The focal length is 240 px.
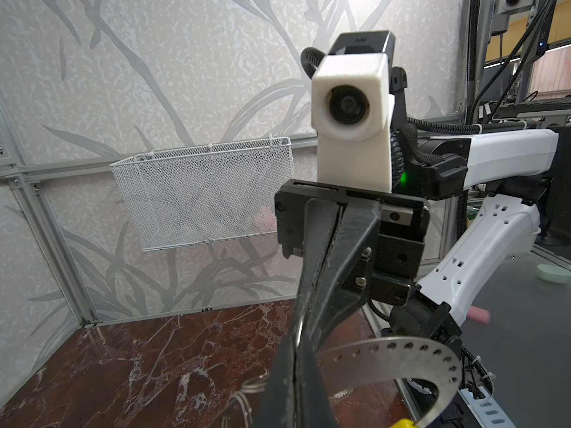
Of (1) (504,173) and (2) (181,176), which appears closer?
(1) (504,173)

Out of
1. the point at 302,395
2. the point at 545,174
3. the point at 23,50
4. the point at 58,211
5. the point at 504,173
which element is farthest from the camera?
the point at 58,211

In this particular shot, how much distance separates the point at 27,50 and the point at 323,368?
75.8 cm

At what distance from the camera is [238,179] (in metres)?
0.576

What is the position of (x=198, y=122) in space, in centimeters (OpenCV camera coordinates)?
(-19.6, -19.5, 55.5)

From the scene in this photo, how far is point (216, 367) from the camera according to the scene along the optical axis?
47.3cm

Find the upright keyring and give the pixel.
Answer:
[392, 357]

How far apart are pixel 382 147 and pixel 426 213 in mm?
47

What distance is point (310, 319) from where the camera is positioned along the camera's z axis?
10.5 cm

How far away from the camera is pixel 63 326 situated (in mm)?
629

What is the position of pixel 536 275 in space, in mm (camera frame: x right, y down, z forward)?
(624, 143, 567)

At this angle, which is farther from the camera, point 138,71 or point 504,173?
point 138,71

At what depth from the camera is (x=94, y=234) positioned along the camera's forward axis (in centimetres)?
63.0

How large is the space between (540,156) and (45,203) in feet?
3.099

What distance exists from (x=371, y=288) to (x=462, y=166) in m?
0.173

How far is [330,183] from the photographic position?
6.77 inches

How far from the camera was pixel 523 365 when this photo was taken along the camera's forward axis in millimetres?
389

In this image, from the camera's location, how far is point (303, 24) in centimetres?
50.3
